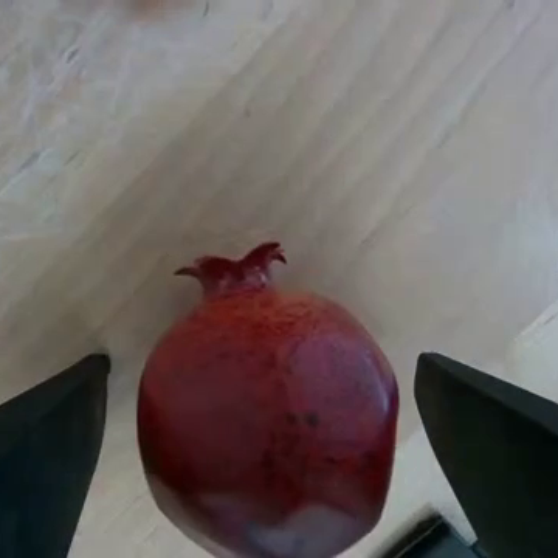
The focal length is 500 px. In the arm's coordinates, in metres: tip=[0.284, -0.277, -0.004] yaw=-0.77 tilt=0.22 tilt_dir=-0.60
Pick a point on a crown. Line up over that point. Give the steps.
Crown: pixel (237, 276)
Spot straight below the gripper: (256, 371)
Offset right in the image ≈ -0.007 m
Offset up in the image ≈ 0.026 m
Image right, in the arm's axes = (cos(yaw), sin(yaw)) = (cos(-0.77), sin(-0.77)) = (0.718, -0.696)
Image up, in the arm's axes = (-sin(yaw), cos(yaw)) = (0.696, 0.718)
Move = offset right * image right + offset up * image up = -0.007 * (0.718, -0.696) + 0.026 * (0.696, 0.718) = (0.013, 0.024) m
New position = tip + move = (0.284, -0.277) + (0.013, 0.024) = (0.297, -0.253) m
Length of the move = sqrt(0.013^2 + 0.024^2) = 0.027 m
Lined up before the move (within 0.02 m)? 0.027 >= 0.02, so no
